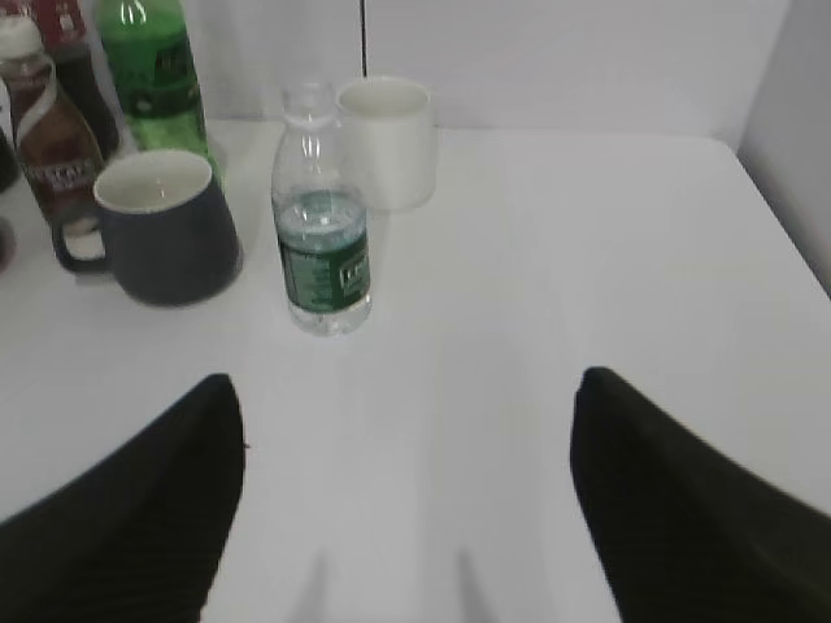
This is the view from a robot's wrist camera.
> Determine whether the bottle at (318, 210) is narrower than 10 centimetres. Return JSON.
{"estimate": true}
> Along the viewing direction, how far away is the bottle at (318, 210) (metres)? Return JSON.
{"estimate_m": 0.365}
